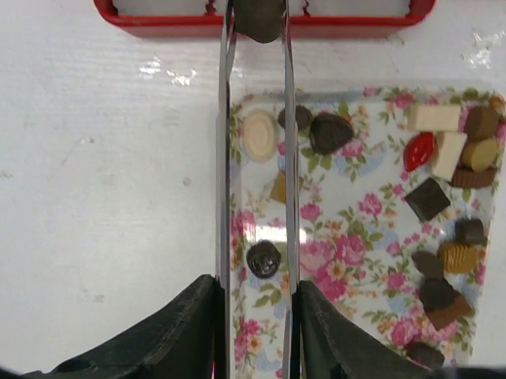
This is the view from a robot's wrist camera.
Which edge of the photo, left or right, is the floral tray at (364, 231) nearer to? right
From the viewpoint of someone looking out from the camera, is the floral tray at (364, 231) on their left or right? right
